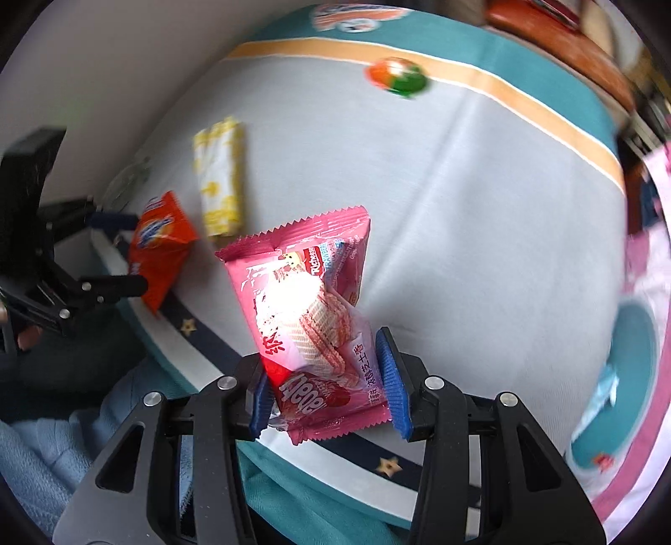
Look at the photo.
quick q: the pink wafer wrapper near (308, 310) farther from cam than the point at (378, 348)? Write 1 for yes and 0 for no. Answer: 0
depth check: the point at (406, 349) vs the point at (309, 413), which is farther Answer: The point at (406, 349).
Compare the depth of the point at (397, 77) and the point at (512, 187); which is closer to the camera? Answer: The point at (512, 187) sits closer.
